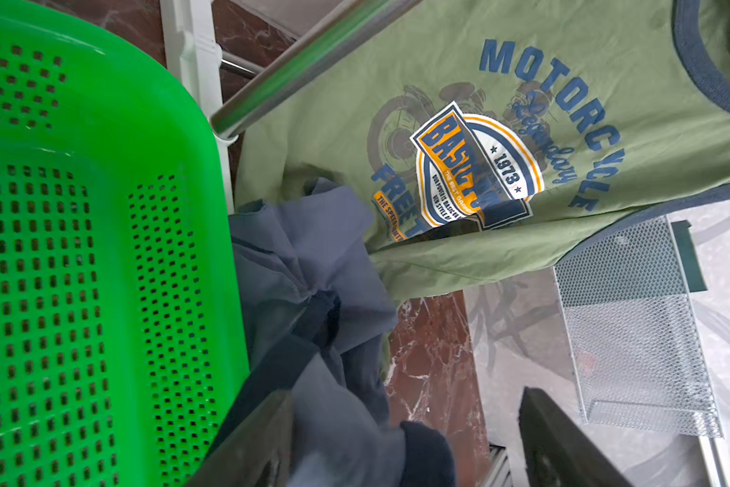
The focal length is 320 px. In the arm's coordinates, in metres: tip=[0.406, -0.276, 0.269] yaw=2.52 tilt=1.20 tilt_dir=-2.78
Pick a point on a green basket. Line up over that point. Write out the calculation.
Green basket: at (100, 358)
Spot straight below the gripper: (119, 389)
Error right in the picture ~ -0.016 m
Error up in the picture ~ 0.018 m
Picture right, in the arm's axes = (cos(yaw), sin(yaw)) = (cos(2.52), sin(2.52)) = (-0.813, 0.582)
Picture up, in the arm's axes = (-sin(yaw), cos(yaw)) = (-0.582, -0.813)
Move = error right * picture right + error up * picture up = -0.016 * (-0.813, 0.582) + 0.018 * (-0.582, -0.813) = (0.003, -0.024) m
Target = tip + move = (0.406, -0.276) + (0.003, -0.024) = (0.409, -0.300) m
Length of the move = sqrt(0.003**2 + (-0.024)**2) = 0.024 m
Already lined up (within 0.02 m)? 0.024 >= 0.02, so no
